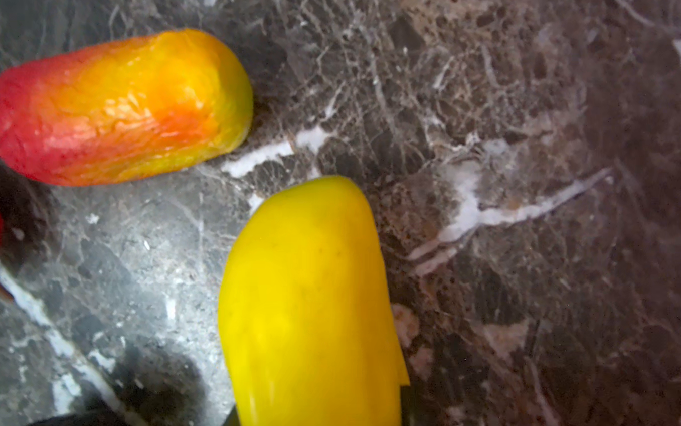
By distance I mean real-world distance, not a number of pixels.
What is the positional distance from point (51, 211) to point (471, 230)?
15.2 centimetres

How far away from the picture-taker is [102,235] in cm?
12.2

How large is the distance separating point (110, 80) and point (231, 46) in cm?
4.3

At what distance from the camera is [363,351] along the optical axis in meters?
0.079

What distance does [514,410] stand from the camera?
119 mm

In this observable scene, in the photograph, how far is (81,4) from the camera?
0.118m

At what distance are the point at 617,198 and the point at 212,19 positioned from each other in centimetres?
14.7

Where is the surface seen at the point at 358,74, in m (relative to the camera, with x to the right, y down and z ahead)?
(0.006, -0.044, 0.115)

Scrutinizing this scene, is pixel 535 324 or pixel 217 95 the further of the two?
pixel 535 324

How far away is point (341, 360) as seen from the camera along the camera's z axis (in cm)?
7.6

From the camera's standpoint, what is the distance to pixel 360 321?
81 millimetres

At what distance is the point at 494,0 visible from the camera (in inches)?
4.42

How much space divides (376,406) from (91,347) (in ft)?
0.368

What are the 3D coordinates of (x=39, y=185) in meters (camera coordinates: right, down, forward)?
(-0.113, -0.010, 0.122)

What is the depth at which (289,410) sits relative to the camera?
2.86 inches

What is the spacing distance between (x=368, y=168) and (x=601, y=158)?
7.5 cm

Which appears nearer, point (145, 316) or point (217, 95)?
point (217, 95)

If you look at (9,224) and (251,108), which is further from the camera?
(9,224)

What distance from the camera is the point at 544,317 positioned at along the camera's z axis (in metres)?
0.117

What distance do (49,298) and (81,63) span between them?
0.283 ft

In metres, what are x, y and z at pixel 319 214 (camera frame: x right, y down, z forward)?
(-0.005, 0.000, 0.084)
